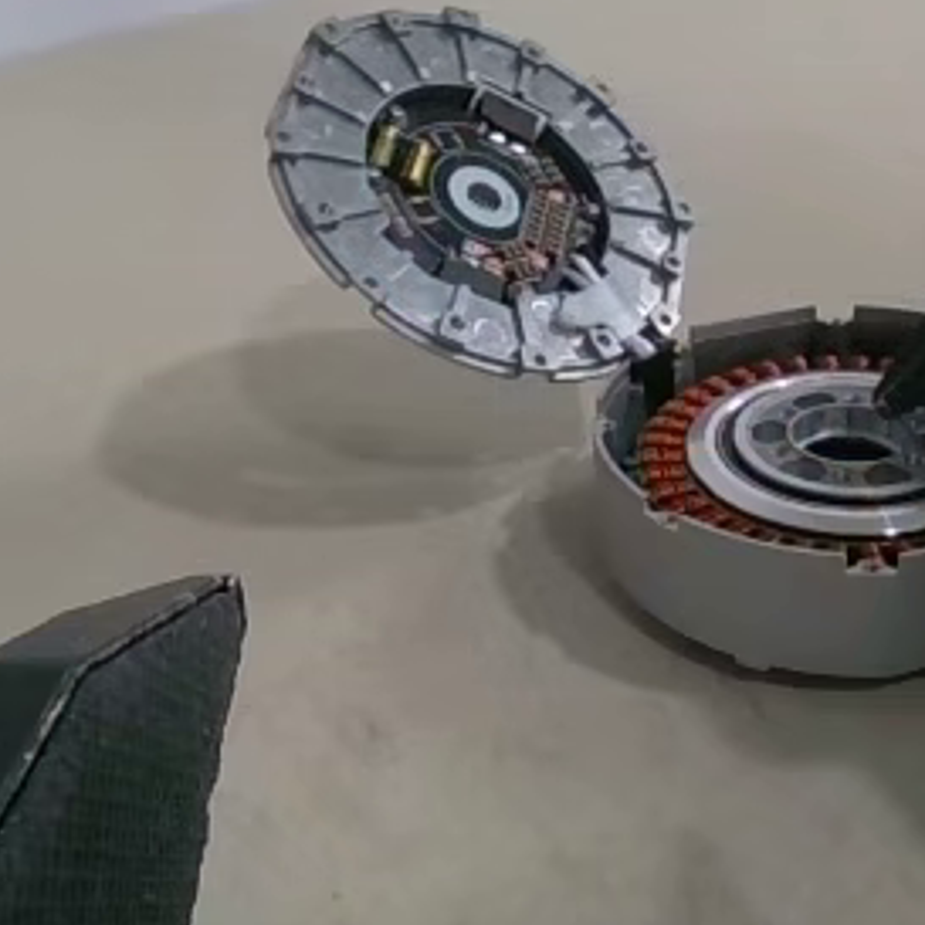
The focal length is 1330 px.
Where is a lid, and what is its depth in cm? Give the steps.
Location: (465, 181)
Edge pixels: (278, 99), (679, 289)
Apparent size = sqrt((679 - 278)^2 + (289 - 99)^2) = 444 px
True size: about 8.7 cm
Distance = focal length * true size / apparent size = 1330 * 8.7 / 444 = 26.1 cm
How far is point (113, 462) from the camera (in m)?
0.303
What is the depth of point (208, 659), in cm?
9.8
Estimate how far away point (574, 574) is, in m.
0.254
